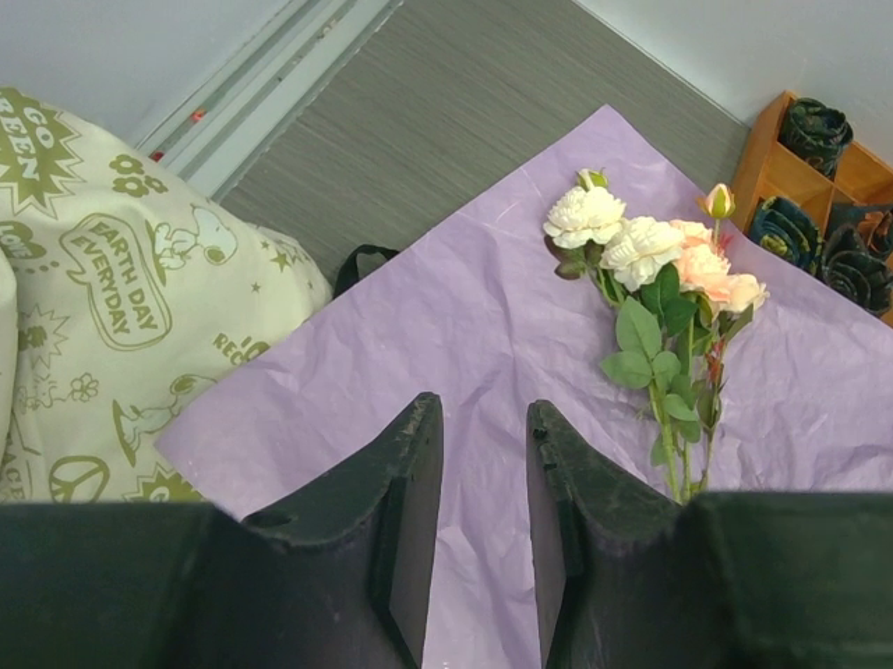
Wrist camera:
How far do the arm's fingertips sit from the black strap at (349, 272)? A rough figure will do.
The gap is 31 centimeters.
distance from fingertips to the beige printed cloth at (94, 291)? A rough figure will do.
Looks like 26 centimeters.
